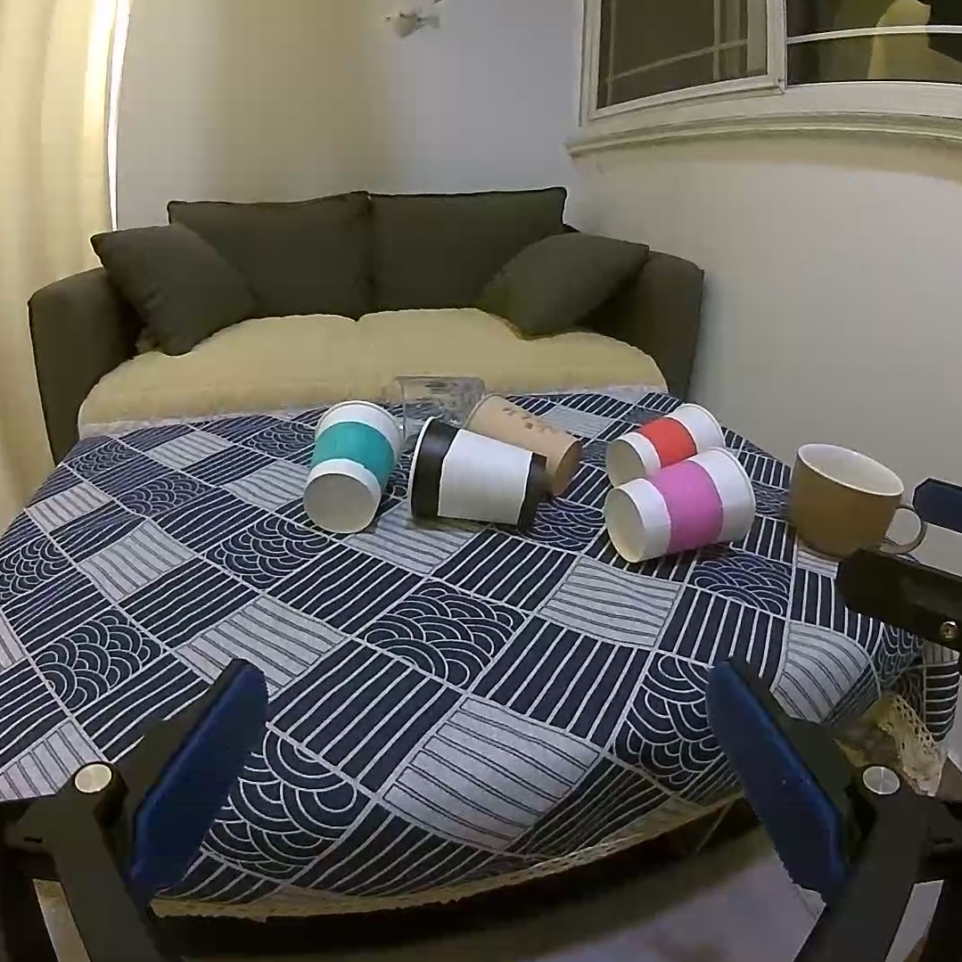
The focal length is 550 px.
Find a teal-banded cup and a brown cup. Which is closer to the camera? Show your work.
Teal-banded cup: at (356, 439), depth ≈ 39.5 cm
Brown cup: at (499, 419), depth ≈ 44.7 cm
Depths: 39.5 < 44.7
Answer: teal-banded cup
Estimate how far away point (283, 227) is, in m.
1.164
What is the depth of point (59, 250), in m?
0.956
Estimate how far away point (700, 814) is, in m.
0.304
